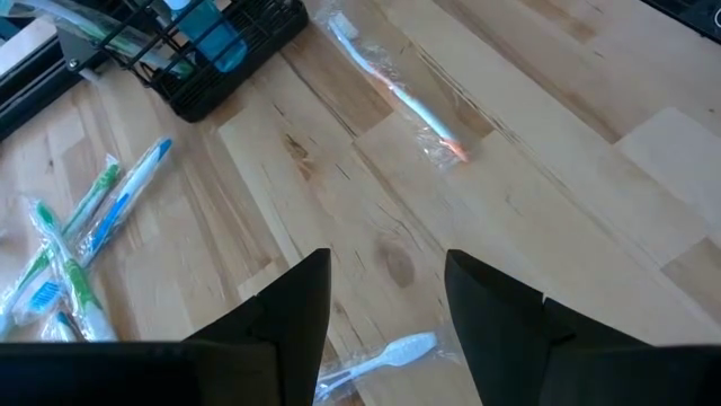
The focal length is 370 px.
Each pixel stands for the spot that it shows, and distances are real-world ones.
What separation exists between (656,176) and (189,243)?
1.088 feet

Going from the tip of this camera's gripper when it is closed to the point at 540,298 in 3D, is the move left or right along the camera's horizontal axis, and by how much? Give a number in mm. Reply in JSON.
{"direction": "right", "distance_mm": 26}

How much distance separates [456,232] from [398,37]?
0.583ft

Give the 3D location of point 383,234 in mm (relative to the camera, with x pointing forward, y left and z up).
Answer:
(253, -15, -19)

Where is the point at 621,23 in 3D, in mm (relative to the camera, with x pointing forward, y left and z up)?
(254, -182, 129)

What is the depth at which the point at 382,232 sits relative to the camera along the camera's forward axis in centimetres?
25.3

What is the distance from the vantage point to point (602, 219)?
0.216 meters

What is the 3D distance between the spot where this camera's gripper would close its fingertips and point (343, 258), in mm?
149

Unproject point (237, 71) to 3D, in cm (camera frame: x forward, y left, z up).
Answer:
(33.4, 11.5, 12.4)

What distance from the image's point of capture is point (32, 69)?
433mm

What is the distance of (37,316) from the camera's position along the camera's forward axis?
0.312 m

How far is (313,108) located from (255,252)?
12.8cm

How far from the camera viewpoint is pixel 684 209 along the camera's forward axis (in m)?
0.205

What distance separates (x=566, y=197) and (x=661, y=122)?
0.247 ft

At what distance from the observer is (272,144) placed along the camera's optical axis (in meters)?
0.309

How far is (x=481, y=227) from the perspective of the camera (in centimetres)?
23.5

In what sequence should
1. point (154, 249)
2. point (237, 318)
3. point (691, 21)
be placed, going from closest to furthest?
point (237, 318) → point (691, 21) → point (154, 249)

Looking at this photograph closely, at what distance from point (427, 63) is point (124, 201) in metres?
0.287

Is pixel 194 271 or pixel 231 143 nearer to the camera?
pixel 194 271

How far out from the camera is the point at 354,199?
269 millimetres

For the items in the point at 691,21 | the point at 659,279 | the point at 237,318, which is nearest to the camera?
the point at 237,318

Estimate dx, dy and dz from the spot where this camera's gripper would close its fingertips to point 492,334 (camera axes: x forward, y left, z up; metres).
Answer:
(-0.032, -0.018, -0.008)

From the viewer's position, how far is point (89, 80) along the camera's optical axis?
1.361ft

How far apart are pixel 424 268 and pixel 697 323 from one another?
14.4cm

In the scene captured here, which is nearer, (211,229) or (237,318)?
(237,318)

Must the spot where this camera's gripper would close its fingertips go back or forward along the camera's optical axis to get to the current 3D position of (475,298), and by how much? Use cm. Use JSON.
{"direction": "back", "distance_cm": 2.4}

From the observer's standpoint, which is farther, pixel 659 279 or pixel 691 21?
pixel 691 21
